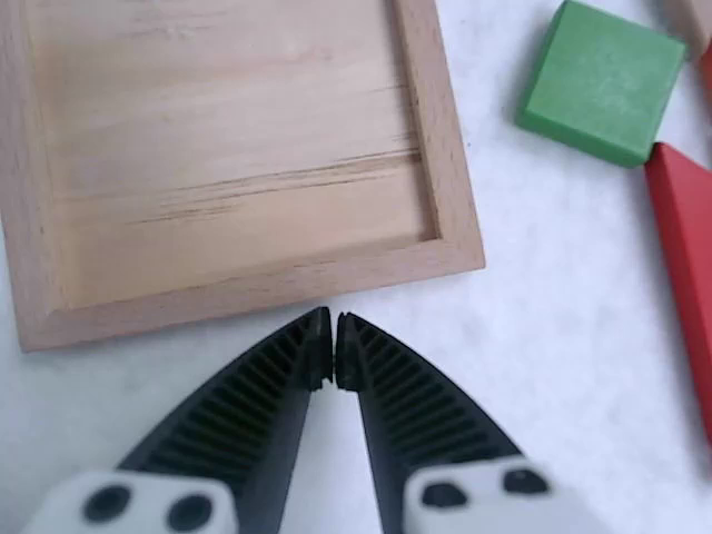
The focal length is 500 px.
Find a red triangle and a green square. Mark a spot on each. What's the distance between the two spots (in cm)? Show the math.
Red triangle: at (681, 186), depth ≈ 13.1 cm
Green square: at (599, 89), depth ≈ 13.0 cm
Difference in the image plane ≈ 3.3 cm
Depth difference = 13.1 - 13.0 = 0.1 cm
Distance = √(difference in the image plane² + depth difference²) = √(3.3² + 0.1²) = 3.3 cm
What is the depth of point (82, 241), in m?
0.13
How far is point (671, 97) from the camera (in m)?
0.14
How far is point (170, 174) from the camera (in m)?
0.14
